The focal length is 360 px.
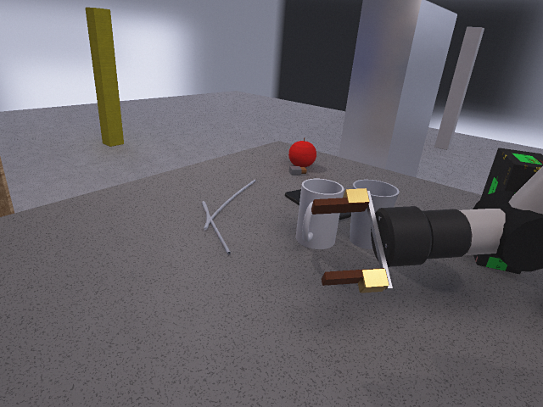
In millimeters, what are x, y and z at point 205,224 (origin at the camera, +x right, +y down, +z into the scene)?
(-116, 37, 632)

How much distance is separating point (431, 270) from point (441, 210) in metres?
0.18

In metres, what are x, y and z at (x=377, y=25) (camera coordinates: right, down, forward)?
(0.552, -0.922, 1.857)

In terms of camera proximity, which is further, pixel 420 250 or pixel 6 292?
pixel 6 292

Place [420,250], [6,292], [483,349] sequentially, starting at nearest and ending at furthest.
[420,250], [483,349], [6,292]

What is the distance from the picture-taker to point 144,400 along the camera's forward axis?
33.0cm

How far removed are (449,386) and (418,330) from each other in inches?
3.05

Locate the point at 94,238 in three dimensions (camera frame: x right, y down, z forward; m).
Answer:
(-0.283, 0.056, 0.573)

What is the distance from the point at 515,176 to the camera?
51.7 cm

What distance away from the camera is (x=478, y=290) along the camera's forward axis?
0.52 meters

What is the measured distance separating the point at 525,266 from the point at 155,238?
1.676 feet

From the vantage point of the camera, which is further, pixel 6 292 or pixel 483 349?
pixel 6 292

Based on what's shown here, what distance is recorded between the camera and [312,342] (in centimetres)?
40.8

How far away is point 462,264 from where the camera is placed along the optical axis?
0.58 metres

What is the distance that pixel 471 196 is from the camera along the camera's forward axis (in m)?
0.86

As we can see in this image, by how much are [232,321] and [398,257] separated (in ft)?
0.68

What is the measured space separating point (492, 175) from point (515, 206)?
0.21 meters

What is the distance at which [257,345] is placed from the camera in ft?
1.31

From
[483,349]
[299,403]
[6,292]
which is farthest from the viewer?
[6,292]

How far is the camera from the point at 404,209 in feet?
1.33

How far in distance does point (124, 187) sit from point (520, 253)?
699 mm

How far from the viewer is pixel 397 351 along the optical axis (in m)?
0.41
